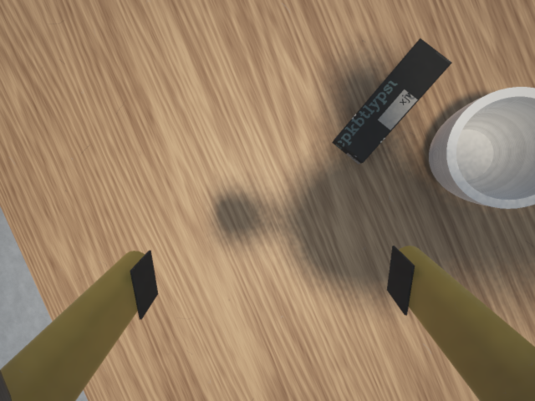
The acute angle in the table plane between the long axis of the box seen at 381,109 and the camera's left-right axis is 50 degrees.
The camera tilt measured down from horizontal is 79 degrees.
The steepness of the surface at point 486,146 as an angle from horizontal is 1 degree.
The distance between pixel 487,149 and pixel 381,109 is 7.2cm.
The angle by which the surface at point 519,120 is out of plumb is 11 degrees.
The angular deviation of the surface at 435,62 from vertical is 90 degrees.
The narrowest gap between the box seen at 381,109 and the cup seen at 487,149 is 1.9cm.
